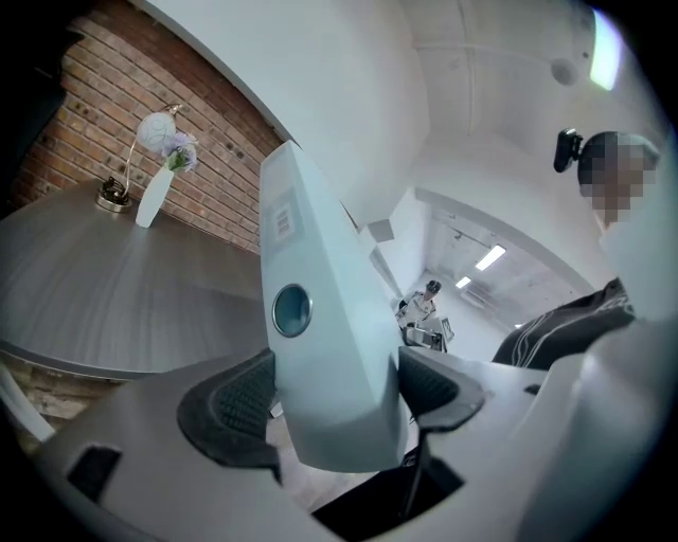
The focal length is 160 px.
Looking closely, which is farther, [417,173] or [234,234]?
[417,173]

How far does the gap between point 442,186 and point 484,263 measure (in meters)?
2.496

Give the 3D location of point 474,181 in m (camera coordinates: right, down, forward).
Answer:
(1.322, -0.891, 1.176)

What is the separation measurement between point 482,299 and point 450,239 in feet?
9.968

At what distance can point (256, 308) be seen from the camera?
0.521 meters

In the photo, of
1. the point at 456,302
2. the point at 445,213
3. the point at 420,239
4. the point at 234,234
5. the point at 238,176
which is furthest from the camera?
the point at 456,302

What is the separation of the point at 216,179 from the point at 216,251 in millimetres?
384

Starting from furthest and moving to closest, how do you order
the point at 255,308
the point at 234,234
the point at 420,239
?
the point at 420,239
the point at 234,234
the point at 255,308

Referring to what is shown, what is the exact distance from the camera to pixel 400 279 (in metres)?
3.661

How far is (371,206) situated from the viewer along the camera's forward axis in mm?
1459

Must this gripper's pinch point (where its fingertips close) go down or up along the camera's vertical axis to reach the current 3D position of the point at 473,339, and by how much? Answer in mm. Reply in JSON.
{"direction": "down", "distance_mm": 2379}

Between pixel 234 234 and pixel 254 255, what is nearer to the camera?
pixel 234 234

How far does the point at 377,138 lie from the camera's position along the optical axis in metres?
1.054

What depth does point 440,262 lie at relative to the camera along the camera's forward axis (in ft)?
15.522

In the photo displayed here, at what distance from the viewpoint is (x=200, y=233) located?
673 millimetres

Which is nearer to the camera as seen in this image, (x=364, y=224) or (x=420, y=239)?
(x=364, y=224)

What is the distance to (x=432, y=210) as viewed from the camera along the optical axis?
292.1 cm

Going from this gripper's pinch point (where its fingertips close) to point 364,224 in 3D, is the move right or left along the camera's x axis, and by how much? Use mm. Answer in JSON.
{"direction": "right", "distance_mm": 234}

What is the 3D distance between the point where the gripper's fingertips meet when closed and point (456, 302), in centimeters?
673.8

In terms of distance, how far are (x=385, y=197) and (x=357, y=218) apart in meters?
0.374

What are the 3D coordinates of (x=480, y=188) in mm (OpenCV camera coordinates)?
(1346, -795, 1136)

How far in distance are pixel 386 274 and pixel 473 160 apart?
232.9 cm

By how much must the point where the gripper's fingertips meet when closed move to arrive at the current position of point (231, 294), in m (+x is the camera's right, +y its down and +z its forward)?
(-0.373, 0.025, 0.370)

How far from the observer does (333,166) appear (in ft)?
3.110

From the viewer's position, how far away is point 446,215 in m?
2.760

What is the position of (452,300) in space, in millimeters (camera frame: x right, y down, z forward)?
(4237, 1062, 5225)

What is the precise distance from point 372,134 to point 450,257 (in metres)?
4.316
